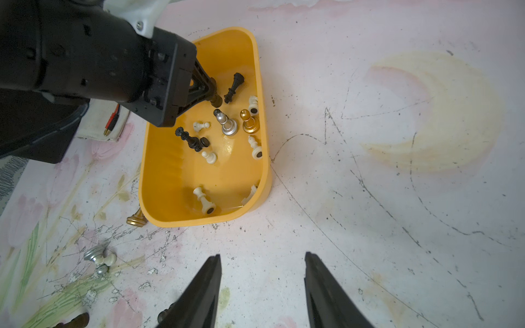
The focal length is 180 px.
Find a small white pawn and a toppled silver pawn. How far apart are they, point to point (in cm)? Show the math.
Small white pawn: pixel (252, 144), depth: about 25.5 cm
Toppled silver pawn: pixel (93, 255), depth: about 27.4 cm
Gap in the image plane: about 28.3 cm
Depth gap = 27.4 - 25.5 = 1.9 cm
Straight-line distance = sqrt(gap in the image plane^2 + depth gap^2) = sqrt(28.3^2 + 1.9^2) = 28.4 cm
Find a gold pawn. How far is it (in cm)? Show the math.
Position in the image: (250, 121)
Edges: (248, 111), (252, 133)
Span in the image = sqrt((252 - 248)^2 + (133 - 111)^2) = 22 px
Physical span: about 3.3 cm
Depth = focal length * physical span / span in the image = 180 * 3.3 / 22 = 27.0 cm
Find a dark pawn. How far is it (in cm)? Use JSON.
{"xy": [238, 78], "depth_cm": 29.0}
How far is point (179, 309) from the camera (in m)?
0.061
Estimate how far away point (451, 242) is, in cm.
17.4
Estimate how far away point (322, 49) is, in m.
0.280
